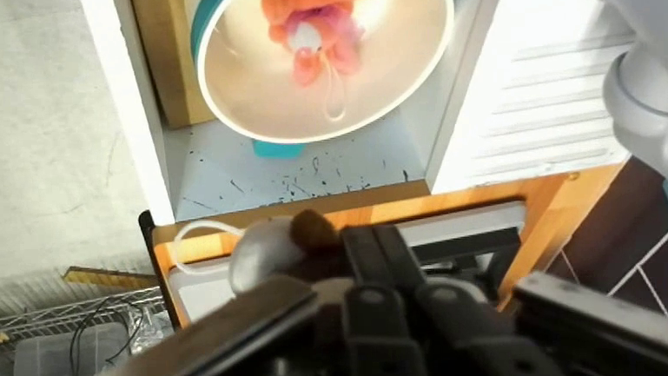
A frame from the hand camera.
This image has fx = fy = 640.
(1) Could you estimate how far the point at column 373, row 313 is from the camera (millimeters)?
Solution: 115 millimetres
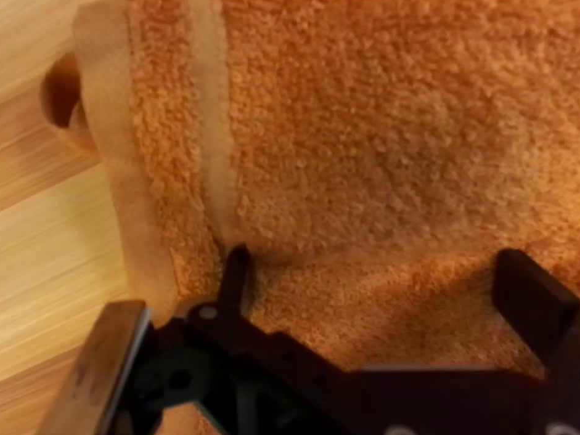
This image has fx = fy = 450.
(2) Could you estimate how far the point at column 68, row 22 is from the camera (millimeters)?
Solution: 139 millimetres
